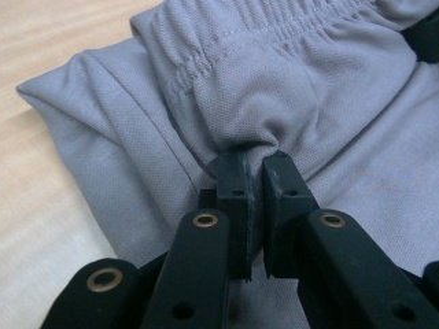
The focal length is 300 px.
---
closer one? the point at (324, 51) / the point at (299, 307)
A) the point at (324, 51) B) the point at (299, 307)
B
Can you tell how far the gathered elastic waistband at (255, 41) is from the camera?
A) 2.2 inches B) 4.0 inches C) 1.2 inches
B
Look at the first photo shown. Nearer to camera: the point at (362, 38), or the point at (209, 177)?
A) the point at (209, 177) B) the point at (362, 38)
A
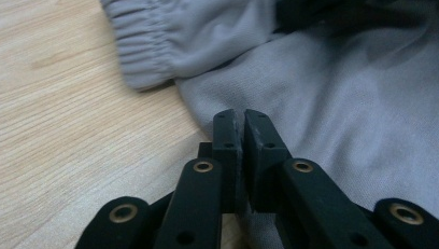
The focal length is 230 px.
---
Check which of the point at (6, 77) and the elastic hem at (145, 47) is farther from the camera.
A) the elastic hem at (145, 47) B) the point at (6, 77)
B
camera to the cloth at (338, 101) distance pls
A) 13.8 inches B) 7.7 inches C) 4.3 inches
C
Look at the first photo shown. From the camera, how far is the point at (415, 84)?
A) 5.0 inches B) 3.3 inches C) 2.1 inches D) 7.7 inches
A
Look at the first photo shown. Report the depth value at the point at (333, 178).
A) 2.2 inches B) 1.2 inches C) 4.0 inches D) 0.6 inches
C
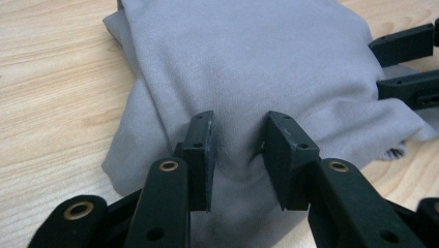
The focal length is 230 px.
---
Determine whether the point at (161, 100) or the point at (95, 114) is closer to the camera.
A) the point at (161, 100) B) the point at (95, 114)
A
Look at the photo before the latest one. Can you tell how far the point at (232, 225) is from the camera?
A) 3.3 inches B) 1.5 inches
A
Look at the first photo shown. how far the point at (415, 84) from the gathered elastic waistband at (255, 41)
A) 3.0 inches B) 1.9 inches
A
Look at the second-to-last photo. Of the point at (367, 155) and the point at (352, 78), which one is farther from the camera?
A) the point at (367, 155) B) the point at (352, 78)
B
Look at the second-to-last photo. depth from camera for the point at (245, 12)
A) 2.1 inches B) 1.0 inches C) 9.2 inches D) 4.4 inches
D
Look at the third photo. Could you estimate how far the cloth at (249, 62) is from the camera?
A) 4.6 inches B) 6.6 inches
A
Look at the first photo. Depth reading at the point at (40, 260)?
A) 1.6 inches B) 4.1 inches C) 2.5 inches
B
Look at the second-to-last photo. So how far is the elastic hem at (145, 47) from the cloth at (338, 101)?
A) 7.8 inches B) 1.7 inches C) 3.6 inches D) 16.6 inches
C
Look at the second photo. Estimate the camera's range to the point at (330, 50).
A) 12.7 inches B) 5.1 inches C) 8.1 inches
B
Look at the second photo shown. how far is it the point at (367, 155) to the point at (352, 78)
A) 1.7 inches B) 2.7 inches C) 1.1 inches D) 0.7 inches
A
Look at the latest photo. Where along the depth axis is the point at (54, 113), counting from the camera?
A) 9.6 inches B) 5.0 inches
B
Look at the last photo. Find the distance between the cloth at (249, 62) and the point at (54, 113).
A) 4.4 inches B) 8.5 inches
A
